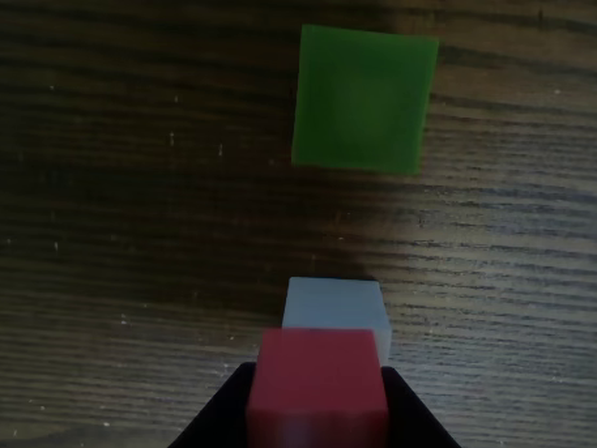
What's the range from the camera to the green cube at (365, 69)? Maybe 0.080m.
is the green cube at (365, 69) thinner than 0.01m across No
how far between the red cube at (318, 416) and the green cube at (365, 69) Best guess: 0.065m.
